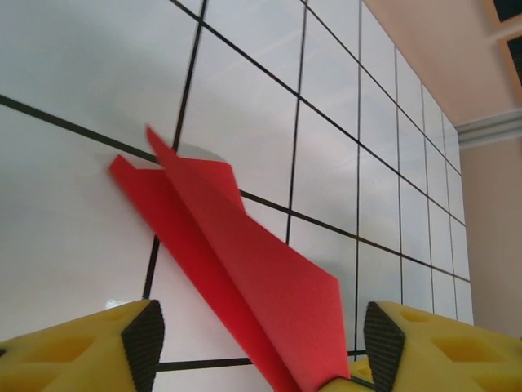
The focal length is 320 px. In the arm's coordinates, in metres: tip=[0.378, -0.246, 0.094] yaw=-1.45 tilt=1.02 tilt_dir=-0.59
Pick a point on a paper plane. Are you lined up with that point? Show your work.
Paper plane: at (245, 269)
Spot straight below the gripper: (133, 300)
Error right in the picture ≈ 0.032 m
Error up in the picture ≈ 0.014 m
Picture right, in the arm's axes = (cos(yaw), sin(yaw)) = (cos(-1.45), sin(-1.45)) = (0.121, -0.993)
Picture up, in the arm's axes = (-sin(yaw), cos(yaw)) = (0.993, 0.121)
Move = error right * picture right + error up * picture up = 0.032 * (0.121, -0.993) + 0.014 * (0.993, 0.121) = (0.018, -0.030) m
Target = tip + move = (0.378, -0.246) + (0.018, -0.030) = (0.396, -0.276) m
Distance to move = sqrt(0.018^2 + (-0.030)^2) = 0.035 m
Lined up (within 0.02 m)? 0.035 >= 0.02, so no
